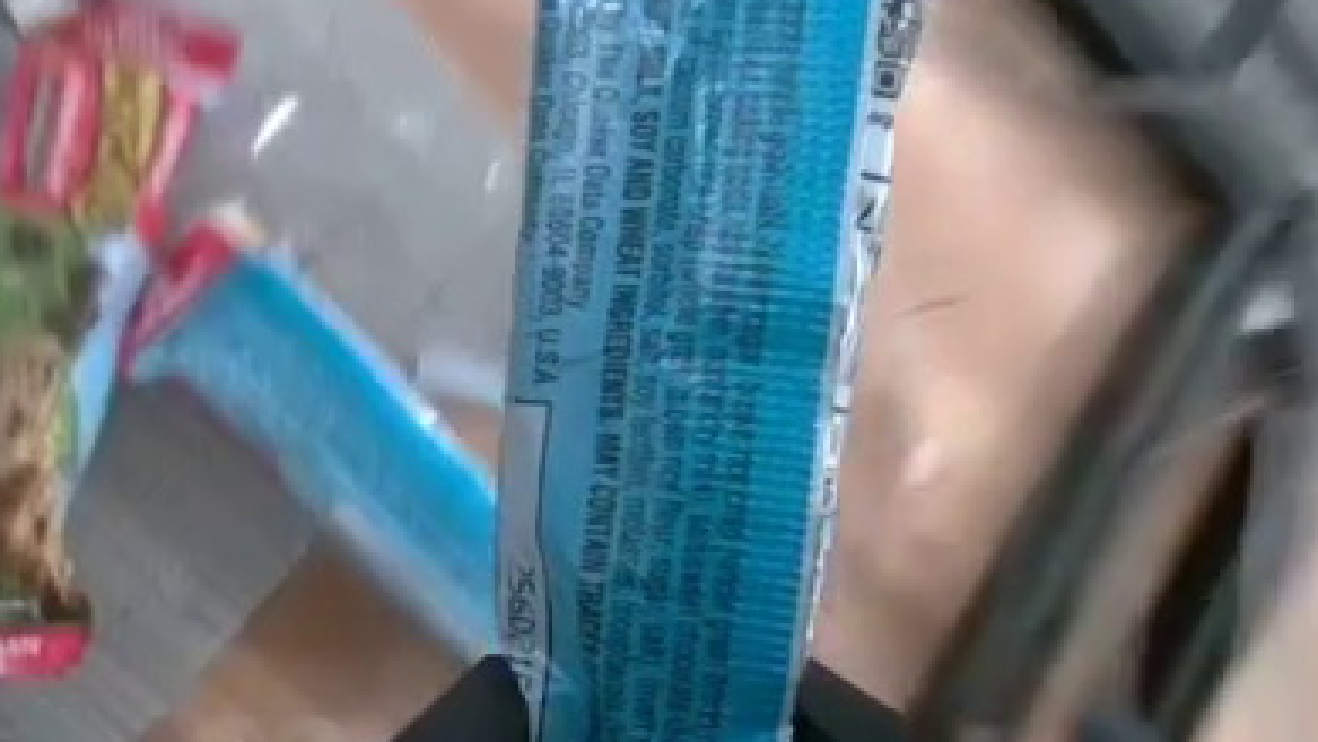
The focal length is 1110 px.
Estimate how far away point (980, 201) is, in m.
0.294
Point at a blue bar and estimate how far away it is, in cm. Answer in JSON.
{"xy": [320, 435], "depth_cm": 20.8}
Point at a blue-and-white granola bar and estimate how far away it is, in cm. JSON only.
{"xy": [665, 371], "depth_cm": 8.2}
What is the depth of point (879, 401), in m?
0.280
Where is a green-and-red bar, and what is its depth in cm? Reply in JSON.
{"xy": [15, 404], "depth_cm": 18.4}
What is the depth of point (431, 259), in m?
0.235
